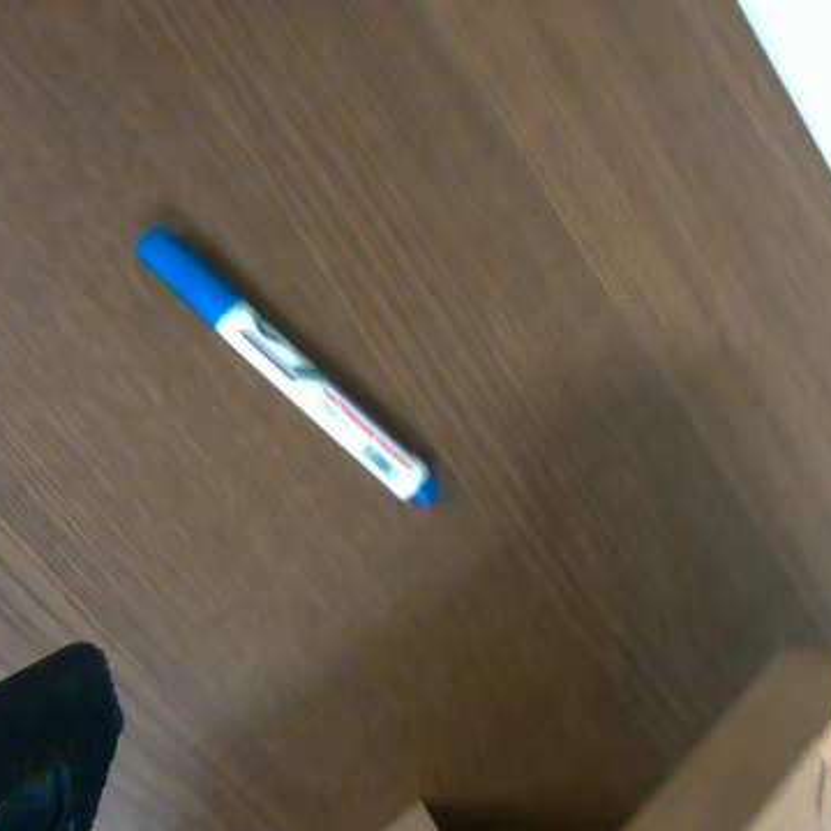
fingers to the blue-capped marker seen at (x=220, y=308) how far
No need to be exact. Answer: 210 mm.
